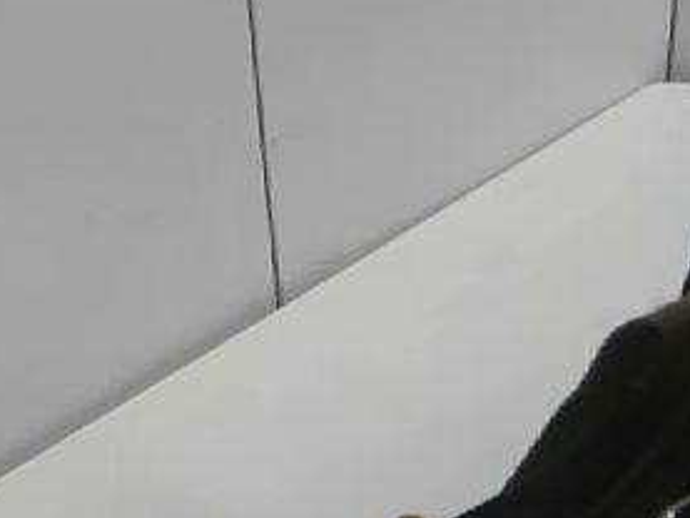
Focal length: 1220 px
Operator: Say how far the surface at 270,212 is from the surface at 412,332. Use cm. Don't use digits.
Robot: nine centimetres
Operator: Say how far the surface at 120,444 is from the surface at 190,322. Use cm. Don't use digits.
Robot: eight centimetres
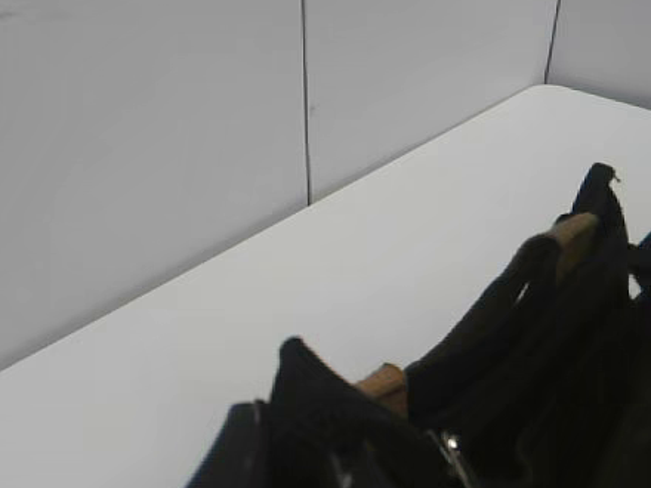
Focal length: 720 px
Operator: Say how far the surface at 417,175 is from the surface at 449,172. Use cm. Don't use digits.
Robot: three centimetres
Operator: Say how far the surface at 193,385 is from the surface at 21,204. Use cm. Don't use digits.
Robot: fifteen centimetres
